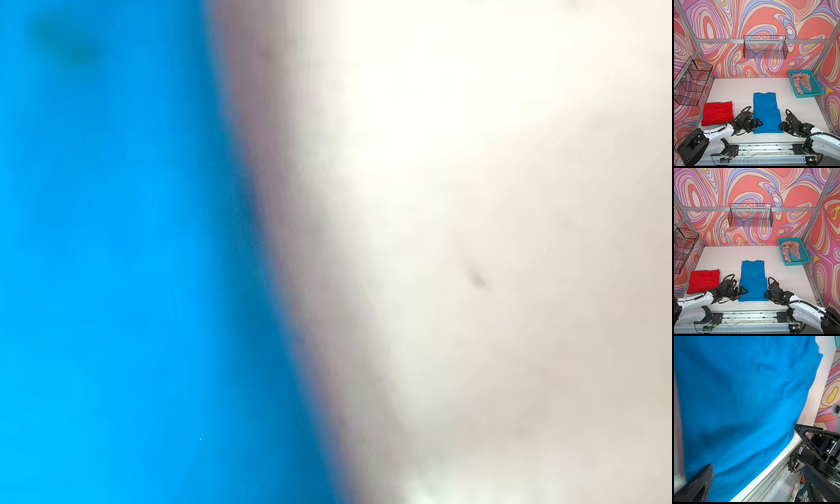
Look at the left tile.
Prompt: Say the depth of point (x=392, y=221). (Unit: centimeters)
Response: about 9.1 centimeters

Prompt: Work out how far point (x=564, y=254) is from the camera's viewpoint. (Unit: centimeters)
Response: about 8.3 centimeters

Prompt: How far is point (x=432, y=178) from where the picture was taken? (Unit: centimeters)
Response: about 8.8 centimeters

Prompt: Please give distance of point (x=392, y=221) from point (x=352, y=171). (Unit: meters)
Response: about 0.008 meters

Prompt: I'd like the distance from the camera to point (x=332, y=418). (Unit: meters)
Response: about 0.098 meters

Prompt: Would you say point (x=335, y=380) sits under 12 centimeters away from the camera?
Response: yes

